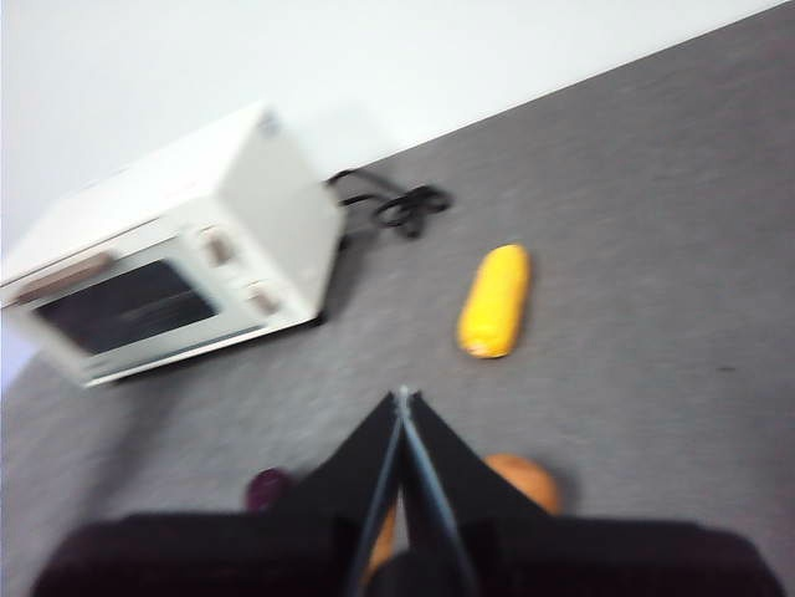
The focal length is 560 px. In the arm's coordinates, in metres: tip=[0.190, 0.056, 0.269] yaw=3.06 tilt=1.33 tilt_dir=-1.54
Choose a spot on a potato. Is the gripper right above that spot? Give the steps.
Potato: pixel (531, 479)
Spot straight below the gripper: below the image
Gap right in the image ≈ -0.008 m
Gap up in the image ≈ 0.119 m
Image right, in the arm's axes = (cos(yaw), sin(yaw)) = (cos(3.06), sin(3.06)) = (-0.997, 0.082)
Image up, in the arm's axes = (-sin(yaw), cos(yaw)) = (-0.082, -0.997)
Move = gap right * image right + gap up * image up = -0.008 * (-0.997, 0.082) + 0.119 * (-0.082, -0.997) = (-0.002, -0.119) m
Goal = tip + move = (0.190, 0.056) + (-0.002, -0.119) = (0.188, -0.063) m
Length of the move = sqrt((-0.002)^2 + (-0.119)^2) = 0.119 m
Lined up (within 0.02 m)? 0.119 >= 0.02, so no
